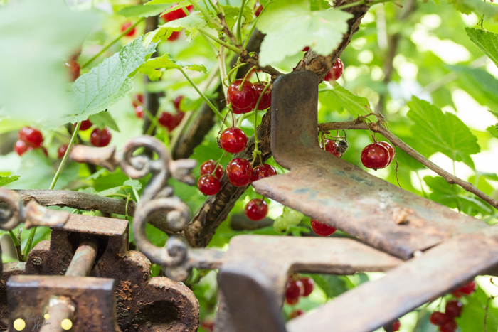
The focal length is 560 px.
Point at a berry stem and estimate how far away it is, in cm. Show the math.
Location: (53, 185)
Edges: (24, 256), (80, 122)
Size in the image = √((80 − 24)² + (256 − 122)²) = 145 px
Actual size ≈ 6.0 cm
Distance from the camera = focal length × actual size ÷ size in the image = 560 × 6.0 ÷ 145 = 23.2 cm
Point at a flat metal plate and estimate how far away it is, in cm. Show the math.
Location: (346, 183)
Edges: (272, 123), (430, 247)
Size in the image = √((430 − 272)² + (247 − 123)²) = 201 px
Actual size ≈ 6.2 cm
Distance from the camera = focal length × actual size ÷ size in the image = 560 × 6.2 ÷ 201 = 17.3 cm
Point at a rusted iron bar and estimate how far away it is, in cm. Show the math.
Location: (83, 258)
Edges: (74, 276), (93, 239)
Size in the image = √((93 − 74)² + (276 − 239)²) = 42 px
Actual size ≈ 1.3 cm
Distance from the camera = focal length × actual size ÷ size in the image = 560 × 1.3 ÷ 42 = 17.3 cm
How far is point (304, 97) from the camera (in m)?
0.20
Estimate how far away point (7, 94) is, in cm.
15.0
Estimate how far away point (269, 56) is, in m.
0.18
